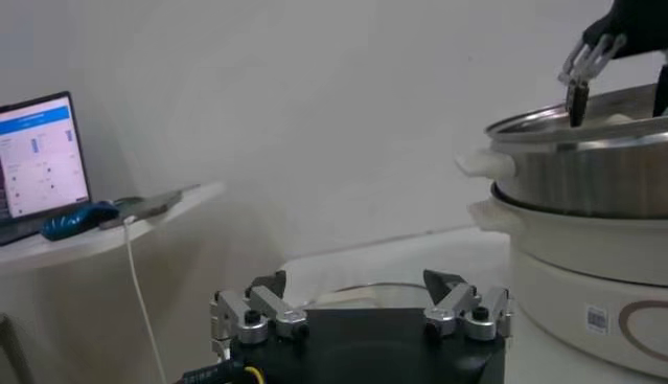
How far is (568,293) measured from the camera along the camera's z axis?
30.9 centimetres

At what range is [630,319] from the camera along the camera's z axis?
0.270 m

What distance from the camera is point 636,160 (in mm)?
238

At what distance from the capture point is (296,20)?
67.9 cm

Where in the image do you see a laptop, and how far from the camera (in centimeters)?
(41, 157), 72.5 centimeters

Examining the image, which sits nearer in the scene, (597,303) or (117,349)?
(597,303)

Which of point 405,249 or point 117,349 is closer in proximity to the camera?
point 405,249

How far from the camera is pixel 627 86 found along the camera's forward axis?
0.611 m

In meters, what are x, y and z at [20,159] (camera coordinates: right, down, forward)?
(-0.666, -0.069, 0.729)

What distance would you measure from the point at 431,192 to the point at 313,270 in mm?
288

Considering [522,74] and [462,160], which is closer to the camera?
[462,160]

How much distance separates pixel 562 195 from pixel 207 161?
685 mm

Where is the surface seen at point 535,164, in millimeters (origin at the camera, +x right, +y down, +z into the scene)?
(177, -24, 301)

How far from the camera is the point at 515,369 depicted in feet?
1.072

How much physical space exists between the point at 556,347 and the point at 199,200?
51.3 cm

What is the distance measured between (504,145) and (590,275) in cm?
13.6

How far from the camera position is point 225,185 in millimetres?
779

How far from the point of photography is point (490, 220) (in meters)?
0.357
